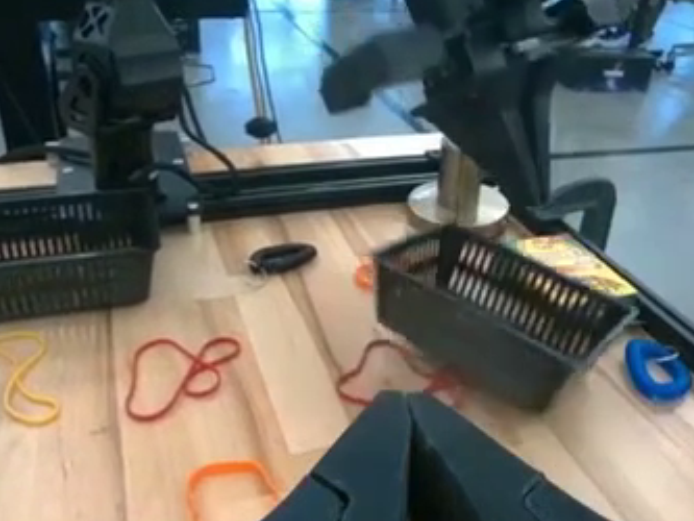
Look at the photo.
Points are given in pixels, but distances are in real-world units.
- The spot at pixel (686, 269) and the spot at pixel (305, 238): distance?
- 210.5 cm.
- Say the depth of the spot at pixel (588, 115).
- 377.2 cm.
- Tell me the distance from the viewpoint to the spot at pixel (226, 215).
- 64.8 cm.
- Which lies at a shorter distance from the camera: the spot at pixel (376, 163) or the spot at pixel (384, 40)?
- The spot at pixel (384, 40).
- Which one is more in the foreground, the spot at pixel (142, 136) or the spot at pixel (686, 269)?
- The spot at pixel (142, 136).
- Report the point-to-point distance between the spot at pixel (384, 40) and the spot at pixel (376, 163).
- 45.0 cm.
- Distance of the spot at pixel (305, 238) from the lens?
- 62.1 cm.
